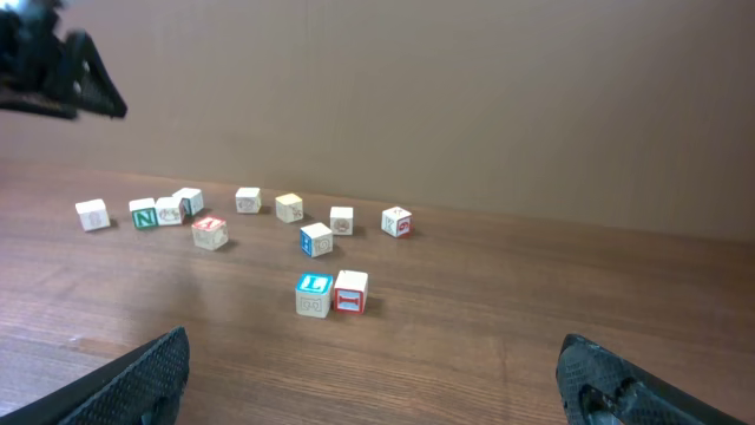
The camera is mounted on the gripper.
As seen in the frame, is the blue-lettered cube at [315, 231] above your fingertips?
yes

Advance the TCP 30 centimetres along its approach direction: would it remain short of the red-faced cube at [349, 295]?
no

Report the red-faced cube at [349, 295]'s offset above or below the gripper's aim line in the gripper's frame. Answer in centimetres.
down by 16.1

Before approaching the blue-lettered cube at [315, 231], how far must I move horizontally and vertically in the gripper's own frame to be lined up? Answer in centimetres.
left by 7.4, then down by 14.8

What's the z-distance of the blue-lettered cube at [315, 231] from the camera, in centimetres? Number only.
47.3

